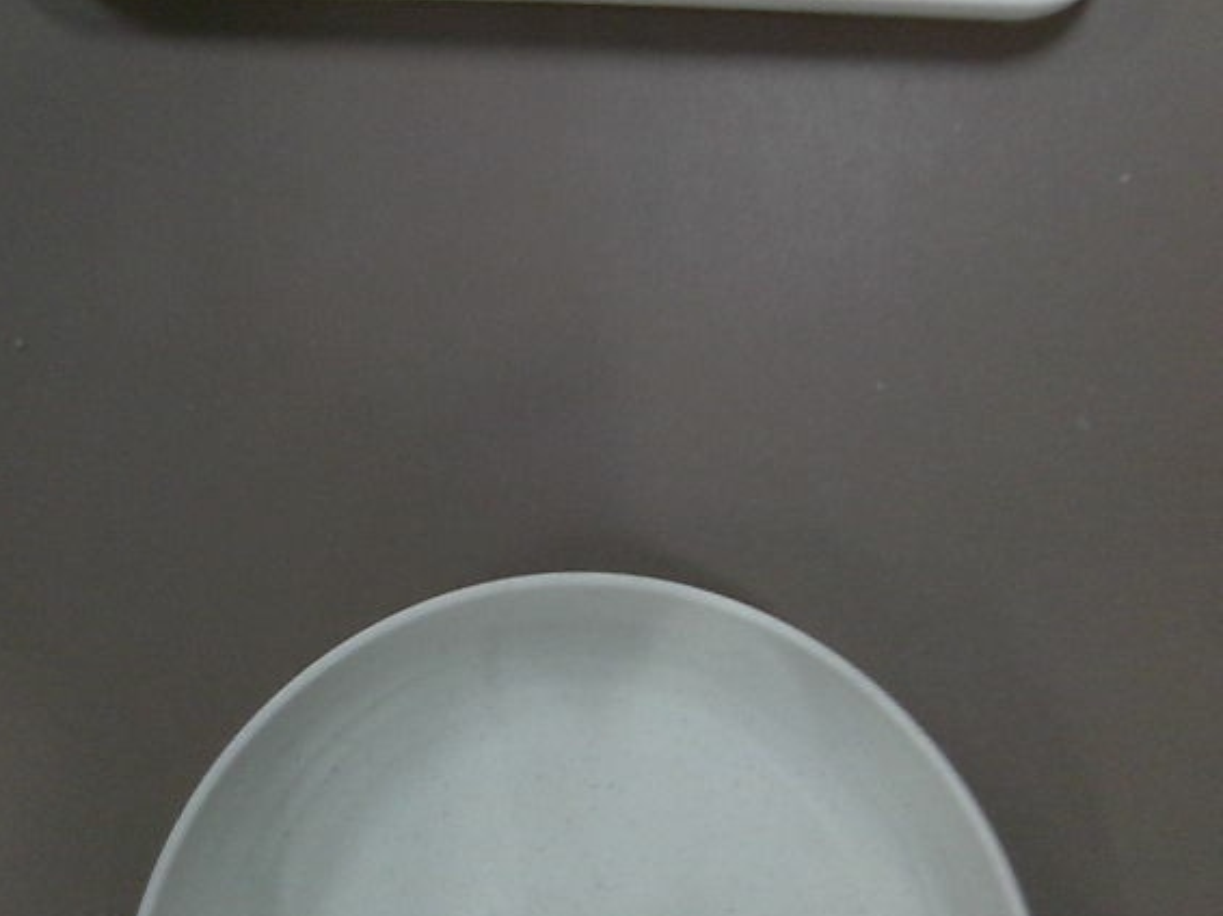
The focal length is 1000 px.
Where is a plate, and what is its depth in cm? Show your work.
Location: (543, 778)
Edge pixels: (206, 778), (958, 778)
Size in the image = 958 - 206 = 752 px
True size ≈ 16.1 cm
Distance = focal length * true size / size in the image = 1000 * 16.1 / 752 = 21.4 cm
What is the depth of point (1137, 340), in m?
0.260
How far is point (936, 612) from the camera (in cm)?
24.9
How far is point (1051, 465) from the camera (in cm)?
25.5
